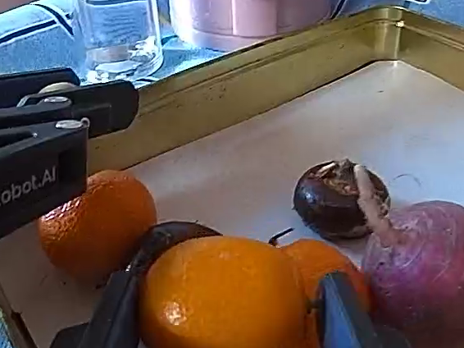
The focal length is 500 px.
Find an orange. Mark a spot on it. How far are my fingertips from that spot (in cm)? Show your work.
Where the fingertips would meet: pixel (229, 293), depth: about 12.9 cm
Orange: pixel (94, 232), depth: about 17.7 cm
Ahead = object depth - fingertip depth = 17.7 - 12.9 = 4.8 cm
Right of the fingertips: about -4.8 cm
Down from the fingertips: about -0.8 cm
Distance = sqrt(ahead^2 + right^2 + down^2) = sqrt(4.8^2 + (-4.8)^2 + (-0.8)^2) = 6.8 cm
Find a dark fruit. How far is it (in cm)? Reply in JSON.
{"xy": [326, 199], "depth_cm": 20.4}
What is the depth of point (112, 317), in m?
0.10
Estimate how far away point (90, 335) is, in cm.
9.2
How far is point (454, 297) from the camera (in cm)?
13.6
